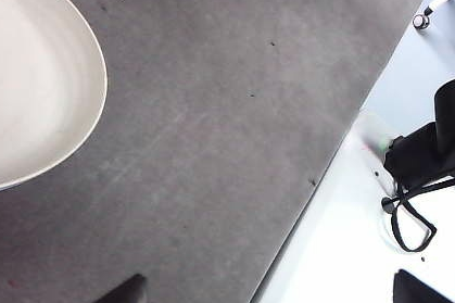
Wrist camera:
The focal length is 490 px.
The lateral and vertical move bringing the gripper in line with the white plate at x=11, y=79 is 18cm left and 1cm up.
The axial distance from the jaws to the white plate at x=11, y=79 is 24cm.
